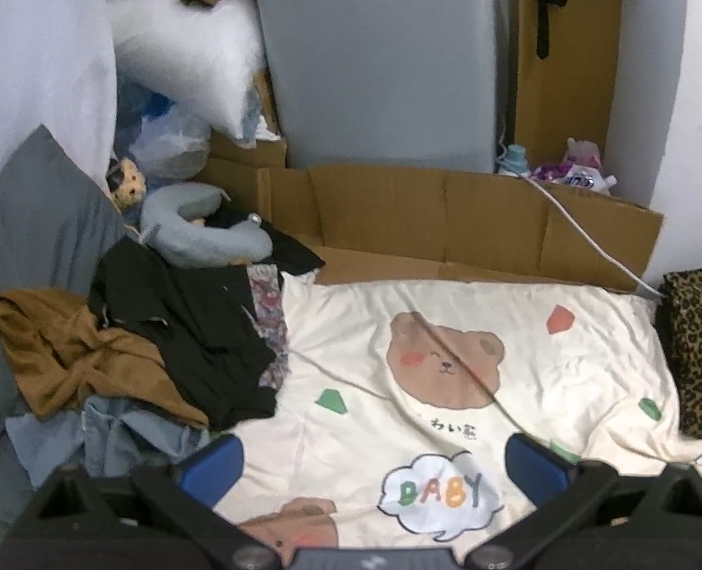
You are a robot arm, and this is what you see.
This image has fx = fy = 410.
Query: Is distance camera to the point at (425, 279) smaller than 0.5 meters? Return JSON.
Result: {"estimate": false}
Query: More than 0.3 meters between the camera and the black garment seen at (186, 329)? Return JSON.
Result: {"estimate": true}
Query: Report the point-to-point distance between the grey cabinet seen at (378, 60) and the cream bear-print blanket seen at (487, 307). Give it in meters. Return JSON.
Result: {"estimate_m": 0.493}
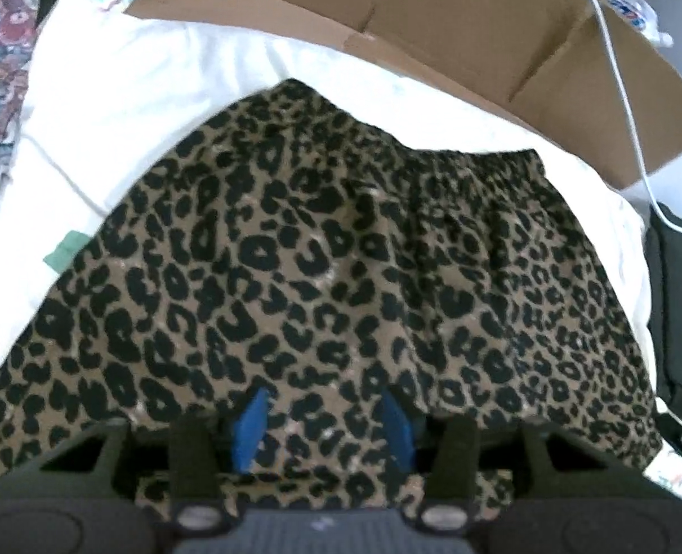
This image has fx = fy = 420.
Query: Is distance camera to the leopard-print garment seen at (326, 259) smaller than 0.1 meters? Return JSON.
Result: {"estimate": false}
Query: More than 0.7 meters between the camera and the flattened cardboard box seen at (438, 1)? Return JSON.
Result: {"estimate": false}
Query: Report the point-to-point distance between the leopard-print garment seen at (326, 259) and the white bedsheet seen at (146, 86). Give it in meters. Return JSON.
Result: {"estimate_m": 0.223}
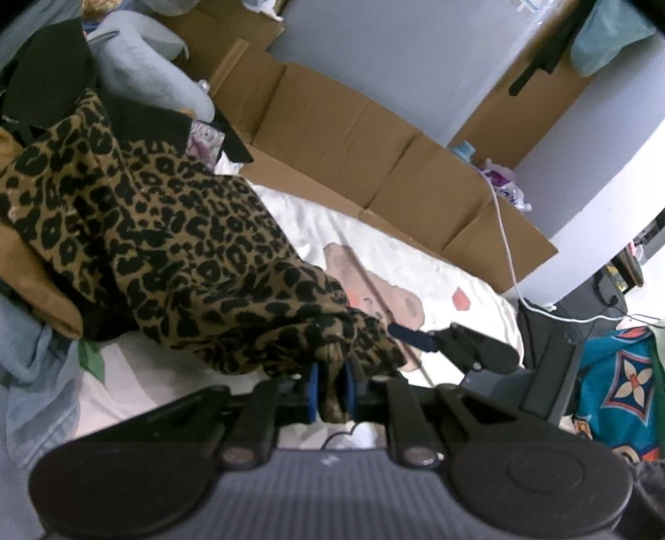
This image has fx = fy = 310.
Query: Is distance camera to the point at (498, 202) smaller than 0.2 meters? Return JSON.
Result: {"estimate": false}
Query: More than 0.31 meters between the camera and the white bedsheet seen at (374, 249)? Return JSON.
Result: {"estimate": true}
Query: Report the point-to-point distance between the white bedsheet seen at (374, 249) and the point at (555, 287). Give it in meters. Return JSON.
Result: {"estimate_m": 0.608}
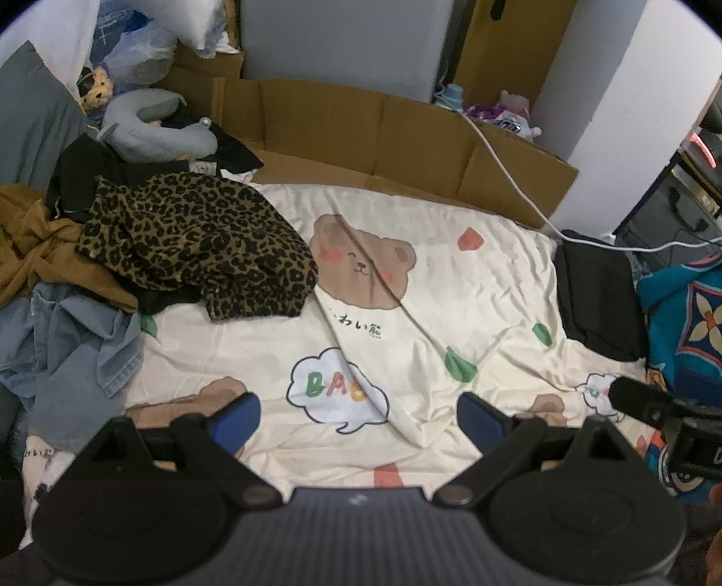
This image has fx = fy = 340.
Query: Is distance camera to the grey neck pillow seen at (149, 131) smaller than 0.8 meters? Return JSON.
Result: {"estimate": true}
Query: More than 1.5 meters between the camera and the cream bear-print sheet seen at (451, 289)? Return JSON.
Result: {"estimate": false}
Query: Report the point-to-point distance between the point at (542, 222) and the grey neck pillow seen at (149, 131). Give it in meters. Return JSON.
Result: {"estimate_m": 0.890}
